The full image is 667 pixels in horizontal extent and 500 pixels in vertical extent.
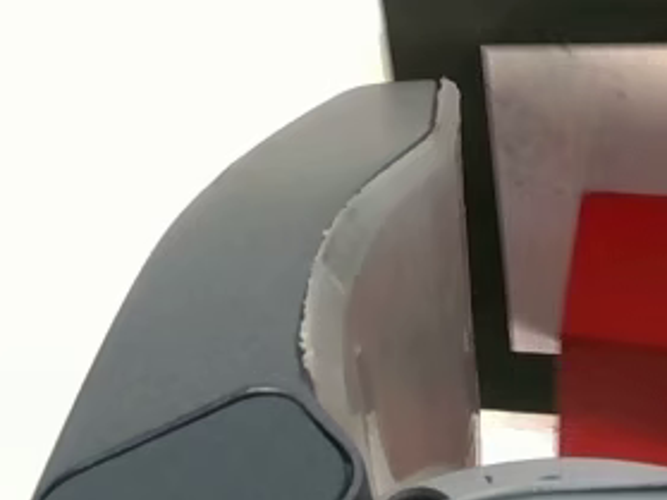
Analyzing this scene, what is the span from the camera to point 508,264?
18.4 centimetres

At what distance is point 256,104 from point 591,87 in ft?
0.209

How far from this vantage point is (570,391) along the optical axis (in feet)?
0.478

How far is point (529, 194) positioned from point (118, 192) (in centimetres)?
8.8

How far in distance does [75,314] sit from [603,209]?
13.2 centimetres

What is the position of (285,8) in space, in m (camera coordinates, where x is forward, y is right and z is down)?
(0.166, -0.008, -0.043)

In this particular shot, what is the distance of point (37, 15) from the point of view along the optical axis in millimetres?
184

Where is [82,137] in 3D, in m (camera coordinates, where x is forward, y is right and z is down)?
(0.200, -0.051, -0.024)

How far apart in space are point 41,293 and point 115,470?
0.167 m

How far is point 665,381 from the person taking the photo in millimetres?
139

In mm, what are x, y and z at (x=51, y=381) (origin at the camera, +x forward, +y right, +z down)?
(252, -71, 33)

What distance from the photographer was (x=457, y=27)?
0.158 meters

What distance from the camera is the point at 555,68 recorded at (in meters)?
0.156

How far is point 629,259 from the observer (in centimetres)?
15.2

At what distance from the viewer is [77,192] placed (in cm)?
21.0

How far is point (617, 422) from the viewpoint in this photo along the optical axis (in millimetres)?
146
